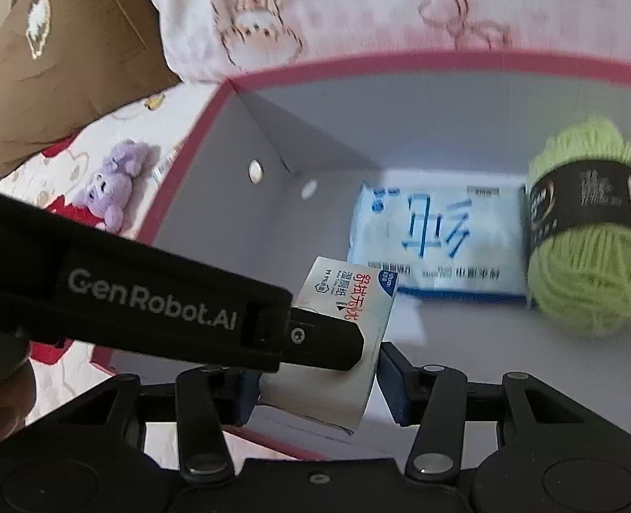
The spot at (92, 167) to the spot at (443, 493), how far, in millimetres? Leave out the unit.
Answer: 571
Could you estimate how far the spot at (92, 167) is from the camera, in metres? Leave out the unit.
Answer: 0.476
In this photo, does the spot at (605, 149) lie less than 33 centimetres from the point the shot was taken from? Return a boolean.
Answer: true
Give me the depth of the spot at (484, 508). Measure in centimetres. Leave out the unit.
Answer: 4.3
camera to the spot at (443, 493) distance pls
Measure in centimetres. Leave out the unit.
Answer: 5.0
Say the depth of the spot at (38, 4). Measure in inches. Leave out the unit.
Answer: 15.3
